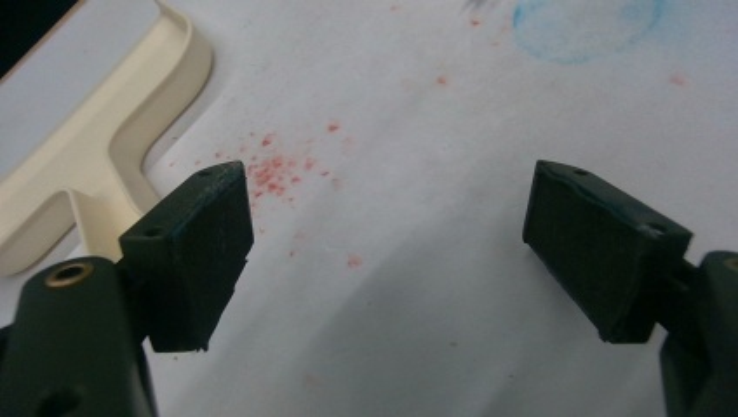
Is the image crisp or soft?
Rather soft, slightly blurry

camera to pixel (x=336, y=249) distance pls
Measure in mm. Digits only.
128

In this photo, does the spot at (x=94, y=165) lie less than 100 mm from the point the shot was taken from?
no

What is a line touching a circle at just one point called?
A tangent

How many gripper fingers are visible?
Two gripper fingers are visible.

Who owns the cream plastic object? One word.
Unknown

